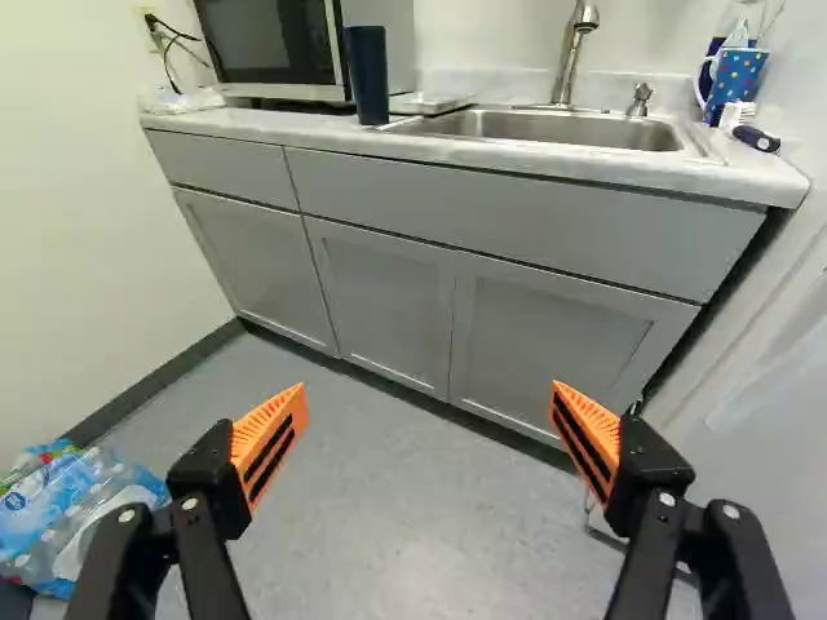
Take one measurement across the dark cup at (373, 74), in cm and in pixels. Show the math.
Physical size ≈ 7.4 cm
Edges: (350, 76), (387, 74)
Size in pixels = √((387 − 350)² + (76 − 74)²) = 37 px
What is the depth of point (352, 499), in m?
0.805
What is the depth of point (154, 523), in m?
0.102
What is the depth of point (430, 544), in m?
0.728
